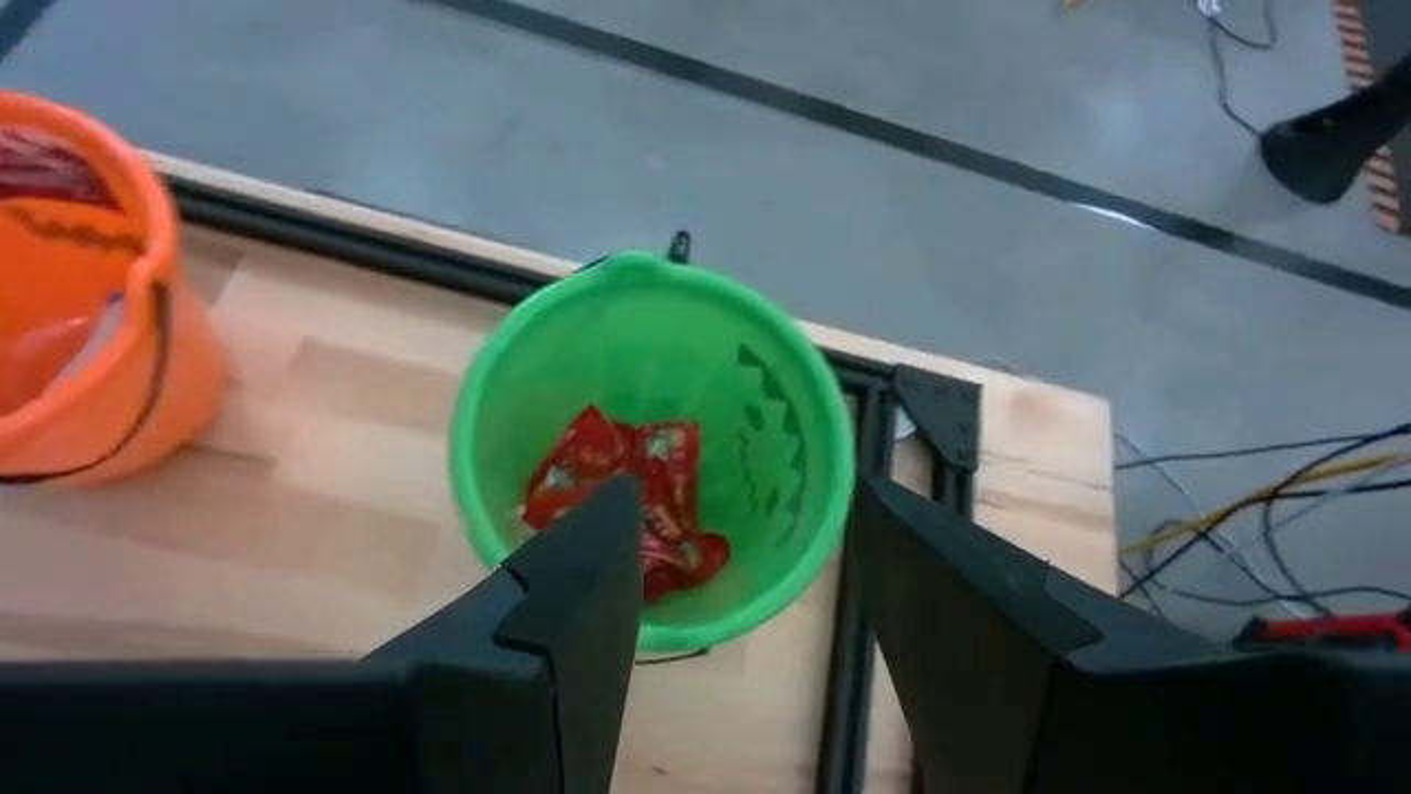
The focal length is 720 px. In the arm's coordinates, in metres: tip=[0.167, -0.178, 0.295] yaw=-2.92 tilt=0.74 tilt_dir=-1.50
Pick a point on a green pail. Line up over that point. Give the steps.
Green pail: at (651, 451)
Spot straight below the gripper: (642, 628)
Error right in the image ~ 0.000 m
Error up in the image ~ 0.096 m
Image right, in the arm's axes = (cos(yaw), sin(yaw)) = (cos(-2.92), sin(-2.92)) = (-0.976, -0.220)
Image up, in the arm's axes = (-sin(yaw), cos(yaw)) = (0.220, -0.976)
Move = error right * image right + error up * image up = 0.000 * (-0.976, -0.220) + 0.096 * (0.220, -0.976) = (0.021, -0.094) m
Goal = tip + move = (0.167, -0.178) + (0.021, -0.094) = (0.188, -0.272) m
Distance to move = sqrt(0.021**2 + (-0.094)**2) = 0.096 m
Lined up before moving (within 0.02 m)? 0.096 >= 0.02, so no
